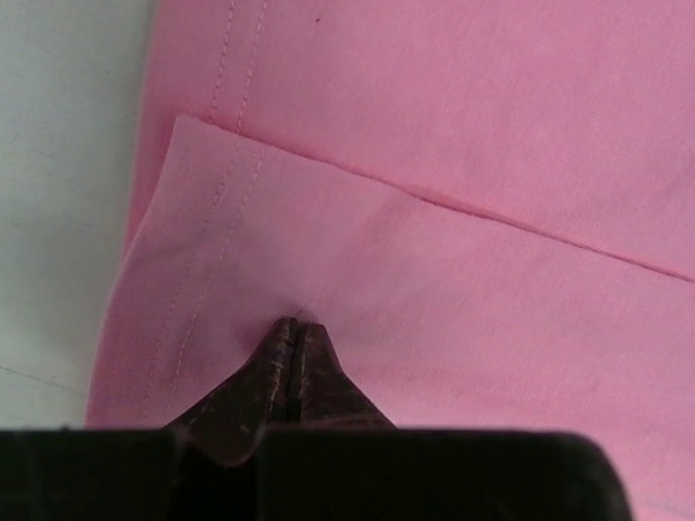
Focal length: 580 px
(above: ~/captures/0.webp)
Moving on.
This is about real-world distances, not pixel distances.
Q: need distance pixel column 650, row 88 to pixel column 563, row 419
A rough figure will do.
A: 4 inches
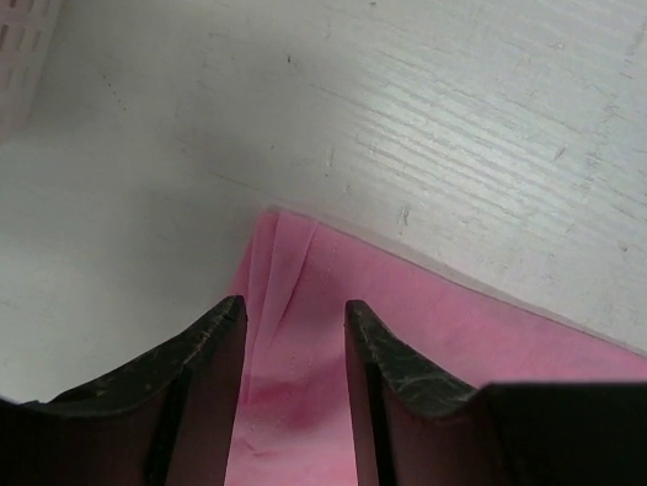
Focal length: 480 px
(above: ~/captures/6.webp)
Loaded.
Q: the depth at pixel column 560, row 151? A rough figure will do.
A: 6 inches
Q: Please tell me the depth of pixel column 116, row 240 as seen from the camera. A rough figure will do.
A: 7 inches
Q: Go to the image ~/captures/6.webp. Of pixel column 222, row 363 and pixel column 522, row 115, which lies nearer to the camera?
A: Pixel column 222, row 363
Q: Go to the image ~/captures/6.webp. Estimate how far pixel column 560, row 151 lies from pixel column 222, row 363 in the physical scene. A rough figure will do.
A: 5 inches
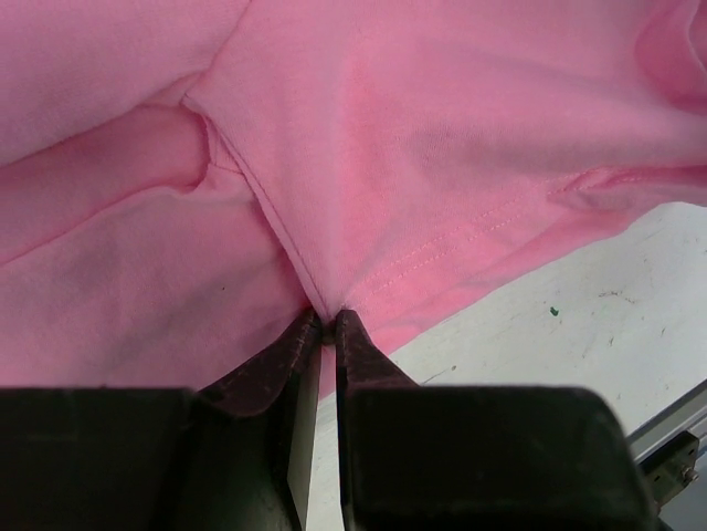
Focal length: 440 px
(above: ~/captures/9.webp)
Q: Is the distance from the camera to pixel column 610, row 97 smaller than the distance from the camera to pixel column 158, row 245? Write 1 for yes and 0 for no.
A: 0
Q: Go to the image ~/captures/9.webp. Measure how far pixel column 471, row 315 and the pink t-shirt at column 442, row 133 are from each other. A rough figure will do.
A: 3 inches
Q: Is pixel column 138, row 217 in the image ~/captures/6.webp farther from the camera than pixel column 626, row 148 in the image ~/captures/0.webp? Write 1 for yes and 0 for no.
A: 1
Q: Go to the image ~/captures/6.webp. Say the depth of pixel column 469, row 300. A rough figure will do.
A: 7 inches
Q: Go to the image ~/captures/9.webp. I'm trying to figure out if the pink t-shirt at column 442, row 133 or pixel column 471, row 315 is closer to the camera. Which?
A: The pink t-shirt at column 442, row 133
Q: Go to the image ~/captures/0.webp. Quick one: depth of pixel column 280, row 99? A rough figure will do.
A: 5 inches
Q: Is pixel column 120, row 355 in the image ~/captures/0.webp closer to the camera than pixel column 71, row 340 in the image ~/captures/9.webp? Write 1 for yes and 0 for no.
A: 0
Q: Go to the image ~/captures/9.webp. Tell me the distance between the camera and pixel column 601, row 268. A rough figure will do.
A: 9 inches
